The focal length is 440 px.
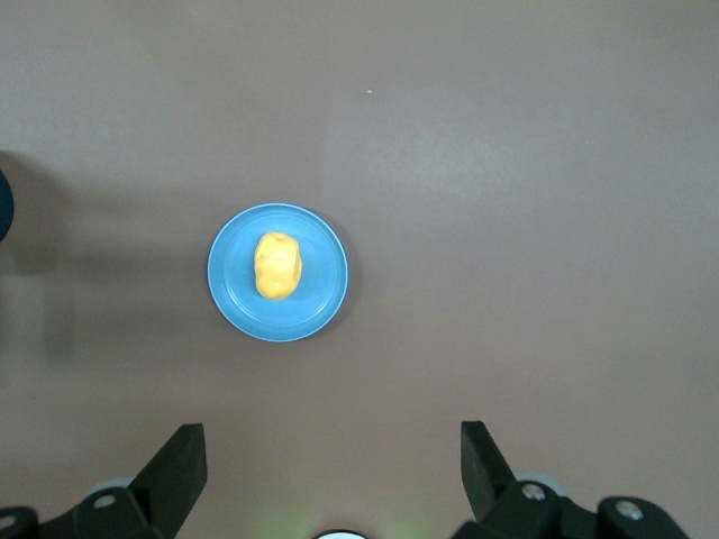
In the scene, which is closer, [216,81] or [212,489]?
[216,81]

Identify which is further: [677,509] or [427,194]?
[677,509]

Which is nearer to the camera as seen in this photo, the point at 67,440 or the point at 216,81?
the point at 216,81

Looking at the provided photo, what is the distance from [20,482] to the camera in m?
0.690

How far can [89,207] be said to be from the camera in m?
0.622

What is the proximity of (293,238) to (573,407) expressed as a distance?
498mm

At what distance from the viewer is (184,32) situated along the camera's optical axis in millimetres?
585

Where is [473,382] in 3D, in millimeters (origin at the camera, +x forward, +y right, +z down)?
(663, 170, 170)

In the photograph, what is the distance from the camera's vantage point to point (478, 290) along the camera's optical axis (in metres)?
0.641

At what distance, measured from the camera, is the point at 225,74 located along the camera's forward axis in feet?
1.948

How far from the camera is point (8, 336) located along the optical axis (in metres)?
0.652

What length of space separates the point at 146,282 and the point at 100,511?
1.969ft

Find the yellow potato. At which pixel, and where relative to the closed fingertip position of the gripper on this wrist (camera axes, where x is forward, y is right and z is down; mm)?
[276, 265], offset (416, -103, -67)

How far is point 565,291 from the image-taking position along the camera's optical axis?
2.101ft

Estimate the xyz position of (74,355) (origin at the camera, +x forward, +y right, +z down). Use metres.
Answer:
(0.656, -0.438, 0.128)

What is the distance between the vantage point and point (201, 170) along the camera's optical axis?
0.614 meters

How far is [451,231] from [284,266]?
0.791 ft

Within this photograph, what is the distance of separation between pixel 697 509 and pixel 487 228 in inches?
22.71
